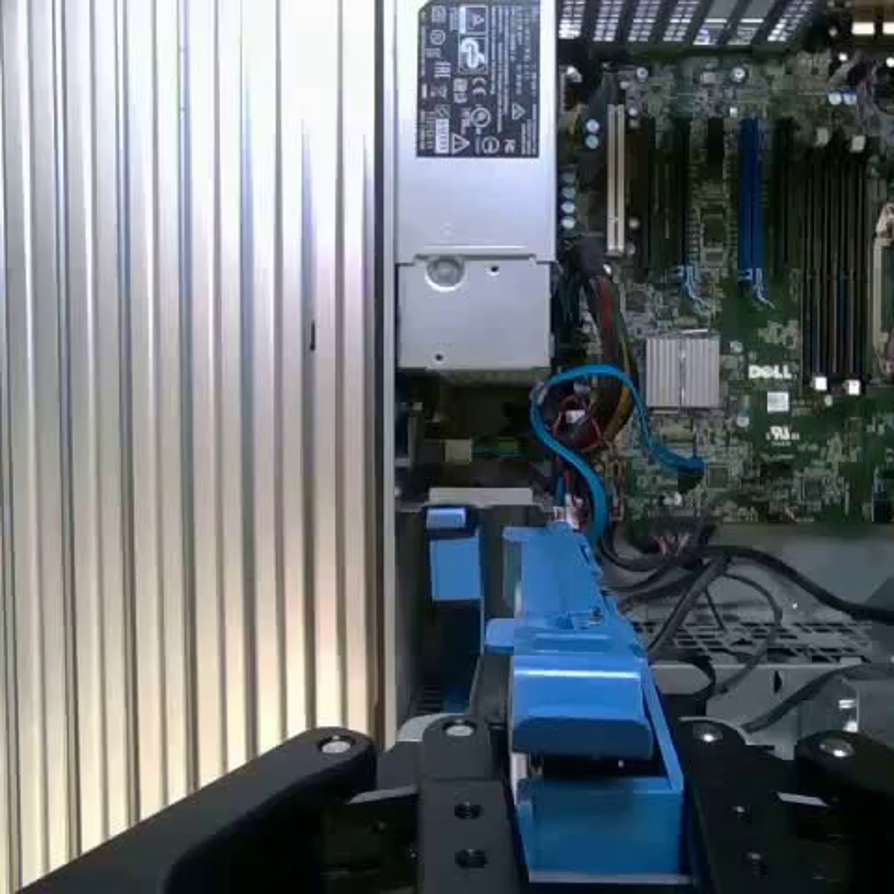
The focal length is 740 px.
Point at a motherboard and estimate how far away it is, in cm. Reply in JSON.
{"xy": [807, 224], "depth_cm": 44.4}
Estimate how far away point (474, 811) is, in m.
0.090
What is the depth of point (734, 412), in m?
0.451
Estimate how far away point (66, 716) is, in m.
0.473
